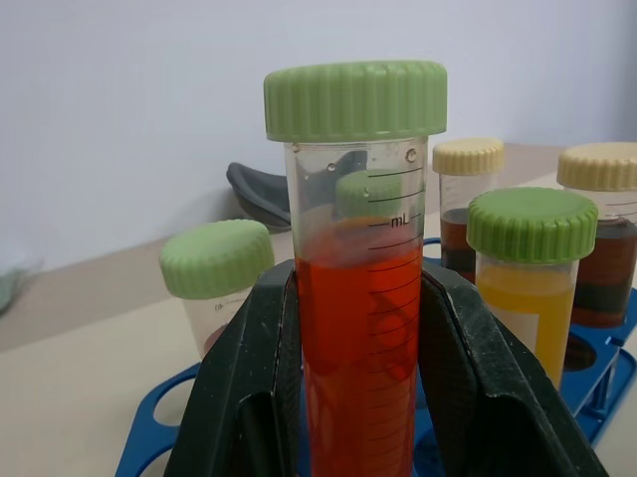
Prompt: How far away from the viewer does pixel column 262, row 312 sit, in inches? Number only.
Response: 2.9

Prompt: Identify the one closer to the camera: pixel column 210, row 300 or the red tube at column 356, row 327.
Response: red tube at column 356, row 327

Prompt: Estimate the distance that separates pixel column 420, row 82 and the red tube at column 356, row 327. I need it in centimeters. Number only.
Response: 4.8

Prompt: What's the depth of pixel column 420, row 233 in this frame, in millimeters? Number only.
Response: 84

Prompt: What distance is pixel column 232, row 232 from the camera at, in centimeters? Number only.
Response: 14.2

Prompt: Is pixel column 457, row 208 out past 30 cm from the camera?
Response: no

